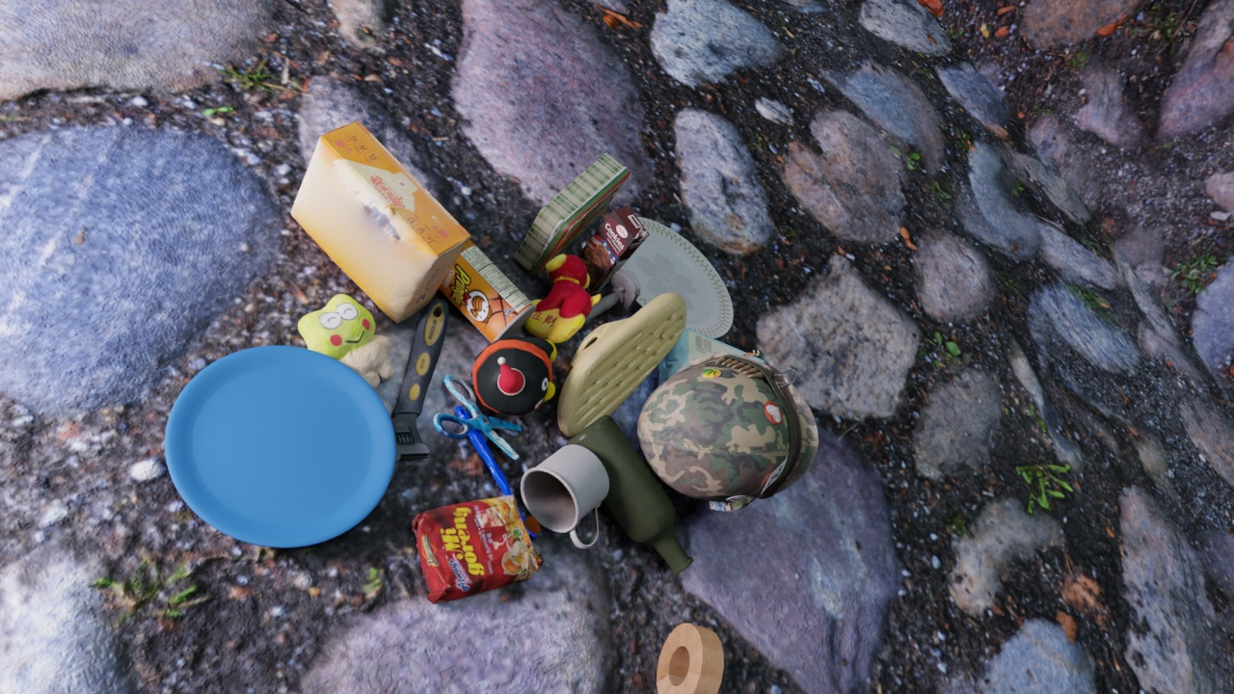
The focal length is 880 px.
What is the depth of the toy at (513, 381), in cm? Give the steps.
Edge pixels: (471, 376), (553, 376)
True size across the view ≈ 9.8 cm
Size in the image = 553 − 471 = 82 px
Depth = focal length × true size / size in the image = 880 × 9.8 / 82 = 105.2 cm
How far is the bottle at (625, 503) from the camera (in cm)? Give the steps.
Edge pixels: (585, 428), (683, 570)
True size across the view ≈ 21.0 cm
Size in the image = √((683 − 585)² + (570 − 428)²) = 173 px
Depth = focal length × true size / size in the image = 880 × 21.0 / 173 = 106.8 cm
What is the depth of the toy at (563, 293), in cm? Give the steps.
Edge pixels: (580, 258), (551, 343)
True size across the view ≈ 12.0 cm
Size in the image = √((580 − 551)² + (343 − 258)²) = 90 px
Depth = focal length × true size / size in the image = 880 × 12.0 / 90 = 117.3 cm
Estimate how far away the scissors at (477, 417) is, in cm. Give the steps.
Edge pixels: (433, 425), (519, 455)
True size across the view ≈ 10.7 cm
Size in the image = √((519 − 433)² + (455 − 425)²) = 91 px
Depth = focal length × true size / size in the image = 880 × 10.7 / 91 = 103.5 cm
